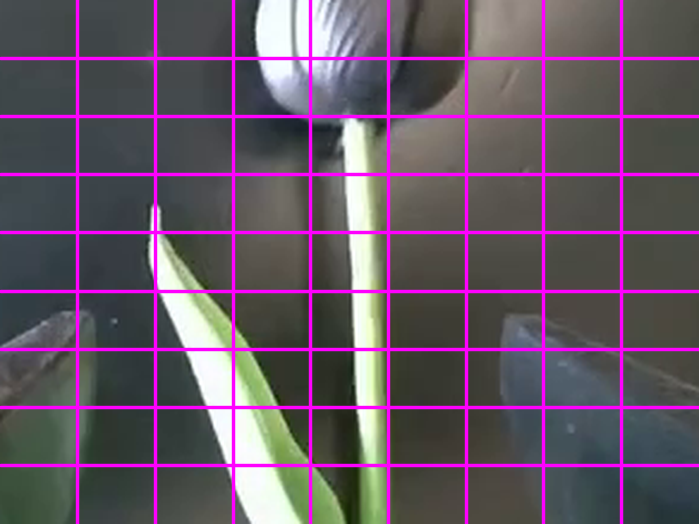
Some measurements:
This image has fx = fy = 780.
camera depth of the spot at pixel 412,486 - 15 centimeters.
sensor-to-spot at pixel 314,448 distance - 14 centimeters.
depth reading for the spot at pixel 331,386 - 14 centimeters.
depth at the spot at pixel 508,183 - 15 centimeters.
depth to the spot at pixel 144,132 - 13 centimeters.
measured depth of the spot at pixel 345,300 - 14 centimeters.
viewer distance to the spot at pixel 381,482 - 13 centimeters.
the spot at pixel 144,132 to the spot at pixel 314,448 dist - 6 centimeters.
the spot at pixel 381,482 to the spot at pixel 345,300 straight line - 3 centimeters.
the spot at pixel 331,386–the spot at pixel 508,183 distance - 5 centimeters.
